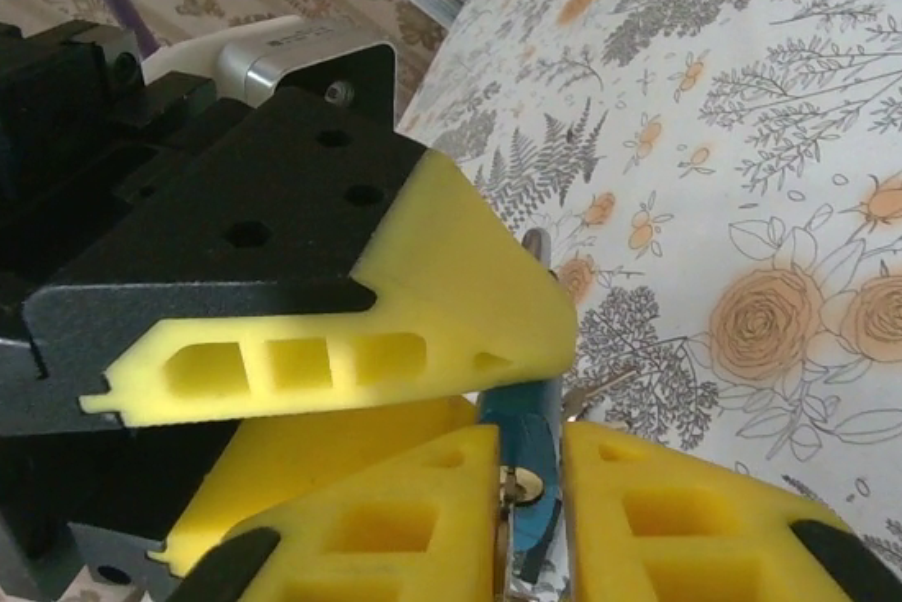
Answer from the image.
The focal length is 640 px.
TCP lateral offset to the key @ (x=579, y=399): 2.1 centimeters right
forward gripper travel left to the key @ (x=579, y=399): 12.4 centimeters
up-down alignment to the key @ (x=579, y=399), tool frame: 9.9 centimeters down
